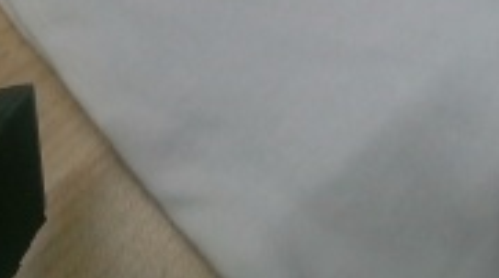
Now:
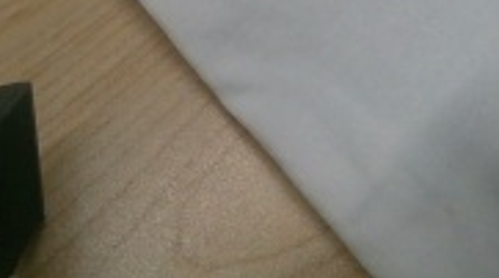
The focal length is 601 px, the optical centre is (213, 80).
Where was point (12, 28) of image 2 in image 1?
out of view
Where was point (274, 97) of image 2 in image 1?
[218, 207]
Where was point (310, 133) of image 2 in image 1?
[253, 244]
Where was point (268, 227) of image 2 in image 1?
out of view
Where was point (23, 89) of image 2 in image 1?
on the gripper
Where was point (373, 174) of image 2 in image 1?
out of view
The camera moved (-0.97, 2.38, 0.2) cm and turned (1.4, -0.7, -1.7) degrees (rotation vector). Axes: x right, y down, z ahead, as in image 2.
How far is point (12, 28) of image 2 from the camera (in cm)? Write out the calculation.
Same point in image 1: out of view, so can't triangulate
Depth: about 11.9 cm
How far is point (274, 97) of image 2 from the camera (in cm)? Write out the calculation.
Same point in image 1: (218, 207)
Lens distortion: small
Corrected for the turn = (218, 207) rotated by (-1.4, 0.7, 1.7) degrees = (221, 223)
Shift in y = 223 - 97 = 126 px
Pixels from centre = 223 - 80 = 143 px
Depth = (focal length * move down - pixels from centre * move ahead) / shift = (601 * 2.38 - 143 * 0.2) / 126 = (1430.38 - 28.6) / 126 = 1401.78 / 126 = 11.1 cm
